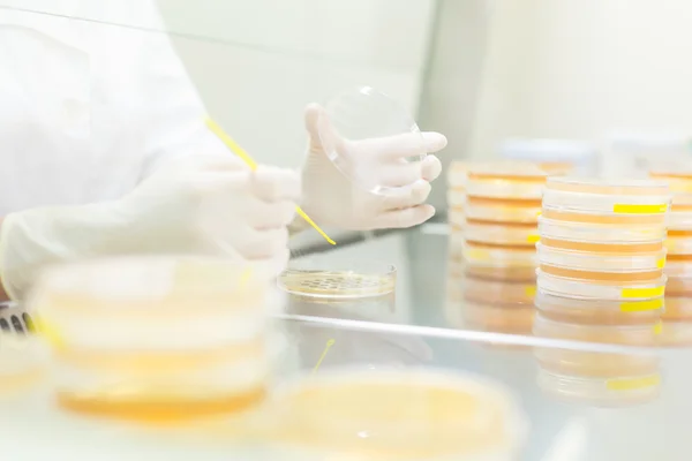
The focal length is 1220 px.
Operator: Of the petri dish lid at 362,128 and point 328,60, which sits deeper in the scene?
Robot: Point 328,60
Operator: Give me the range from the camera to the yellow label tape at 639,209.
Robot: 88.0 centimetres
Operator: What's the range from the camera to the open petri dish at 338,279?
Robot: 92.9 centimetres
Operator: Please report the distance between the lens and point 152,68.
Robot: 91.9 centimetres
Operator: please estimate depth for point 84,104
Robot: 85.3 centimetres
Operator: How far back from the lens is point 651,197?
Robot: 88.6 centimetres
